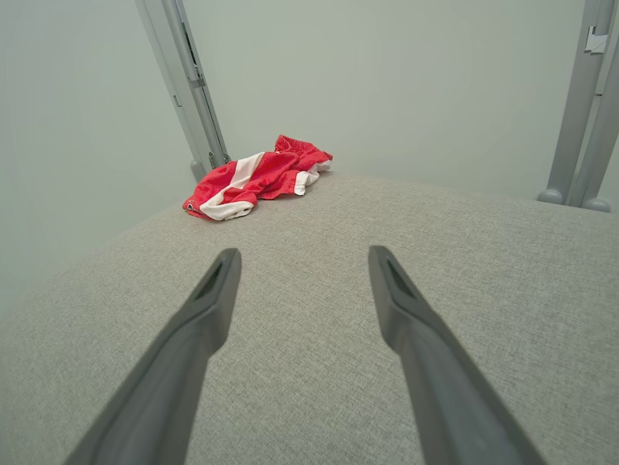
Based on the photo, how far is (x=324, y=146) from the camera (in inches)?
34.23

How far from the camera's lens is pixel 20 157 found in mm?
741

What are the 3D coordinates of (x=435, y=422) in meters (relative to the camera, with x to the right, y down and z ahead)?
(0.025, 0.037, 0.063)

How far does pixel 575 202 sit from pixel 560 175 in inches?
2.19

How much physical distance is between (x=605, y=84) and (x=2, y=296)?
4.417 ft

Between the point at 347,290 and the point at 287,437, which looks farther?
the point at 347,290

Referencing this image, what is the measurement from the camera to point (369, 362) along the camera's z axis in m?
0.210

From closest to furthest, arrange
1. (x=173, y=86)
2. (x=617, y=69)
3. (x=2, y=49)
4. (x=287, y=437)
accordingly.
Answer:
(x=287, y=437), (x=617, y=69), (x=2, y=49), (x=173, y=86)

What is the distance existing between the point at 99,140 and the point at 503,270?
1.005 metres

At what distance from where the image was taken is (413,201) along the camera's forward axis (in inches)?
14.99

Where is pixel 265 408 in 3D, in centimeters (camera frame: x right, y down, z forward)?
(-2.8, 11.1, 19.9)

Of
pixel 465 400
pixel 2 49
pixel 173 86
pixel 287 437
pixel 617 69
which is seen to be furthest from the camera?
pixel 173 86

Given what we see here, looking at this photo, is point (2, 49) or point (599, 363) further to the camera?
point (2, 49)

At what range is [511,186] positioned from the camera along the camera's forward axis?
2.087 feet

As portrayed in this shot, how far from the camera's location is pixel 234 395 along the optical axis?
21.0 cm

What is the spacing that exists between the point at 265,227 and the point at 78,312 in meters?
0.221

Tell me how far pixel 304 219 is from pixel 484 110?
0.449 metres

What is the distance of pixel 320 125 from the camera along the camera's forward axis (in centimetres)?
84.5

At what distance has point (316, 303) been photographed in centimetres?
26.1

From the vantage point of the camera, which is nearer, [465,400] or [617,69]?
[465,400]

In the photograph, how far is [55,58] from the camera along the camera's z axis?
0.742m

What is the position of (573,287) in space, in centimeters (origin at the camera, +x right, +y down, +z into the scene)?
(18.8, 3.9, 23.2)

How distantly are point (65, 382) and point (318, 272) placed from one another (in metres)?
0.236
